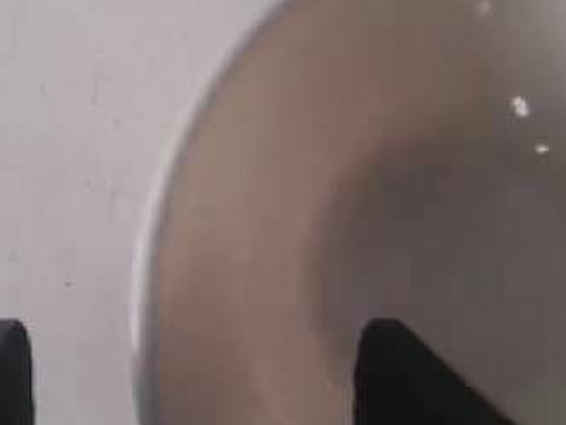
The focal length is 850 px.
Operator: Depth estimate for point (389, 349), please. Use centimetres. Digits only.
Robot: 10.9
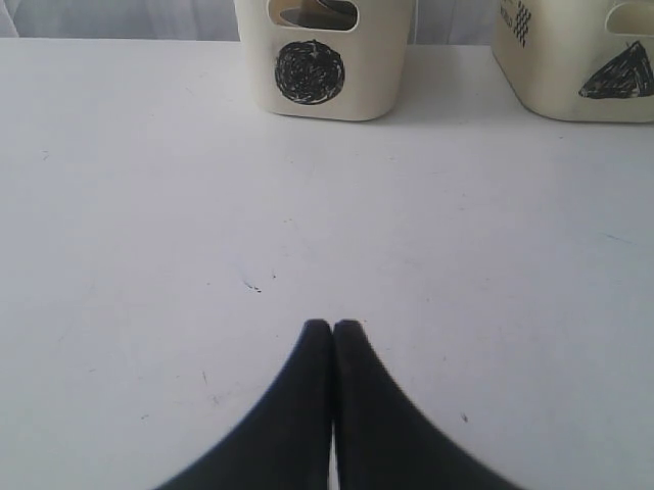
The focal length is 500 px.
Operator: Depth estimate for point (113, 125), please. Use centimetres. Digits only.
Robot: 49.7
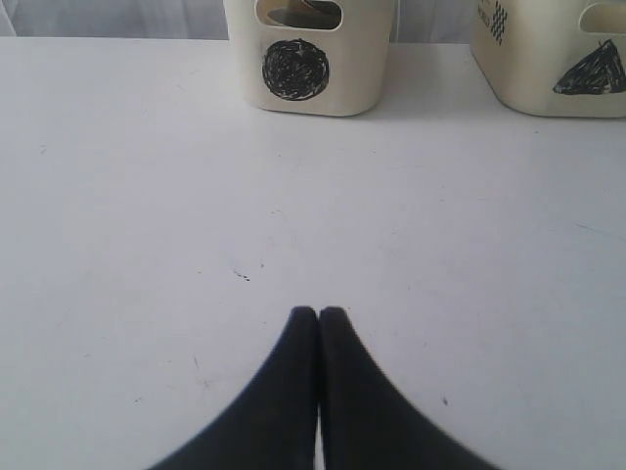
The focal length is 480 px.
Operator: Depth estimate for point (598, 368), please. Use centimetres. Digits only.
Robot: 27.8
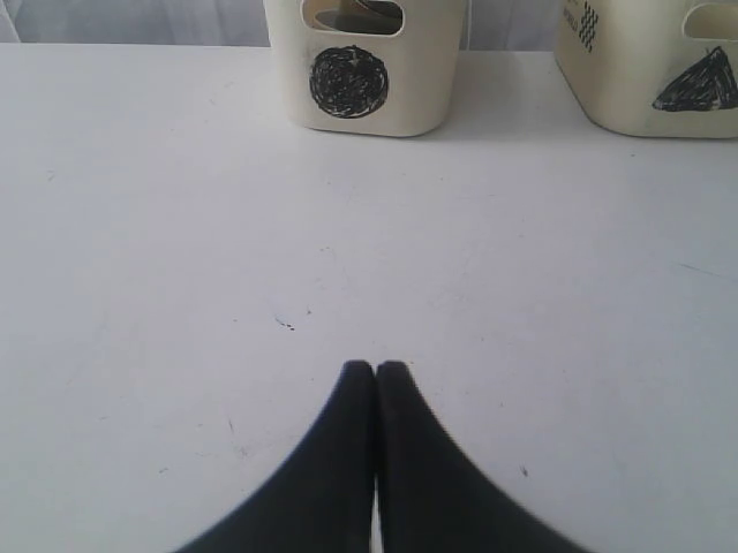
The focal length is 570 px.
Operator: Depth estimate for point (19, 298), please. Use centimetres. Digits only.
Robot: 34.1
